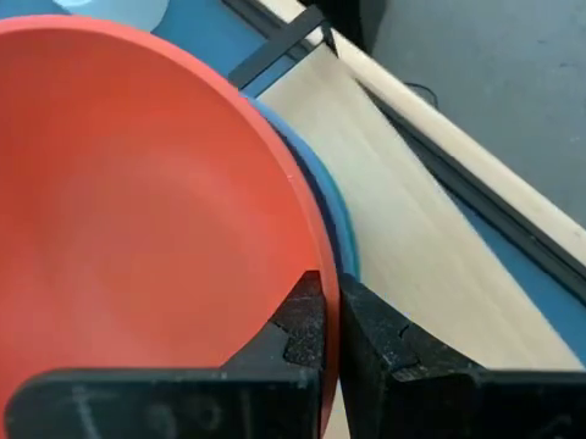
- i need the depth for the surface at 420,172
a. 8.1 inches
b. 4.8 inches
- a
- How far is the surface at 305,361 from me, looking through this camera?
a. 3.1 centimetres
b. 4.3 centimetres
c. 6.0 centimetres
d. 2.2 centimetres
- c
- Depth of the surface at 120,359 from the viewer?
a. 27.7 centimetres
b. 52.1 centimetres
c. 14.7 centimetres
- c
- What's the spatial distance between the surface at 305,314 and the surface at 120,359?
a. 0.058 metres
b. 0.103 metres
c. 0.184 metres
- b
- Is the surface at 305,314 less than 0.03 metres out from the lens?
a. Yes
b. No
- b
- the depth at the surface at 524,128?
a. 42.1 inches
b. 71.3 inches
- a
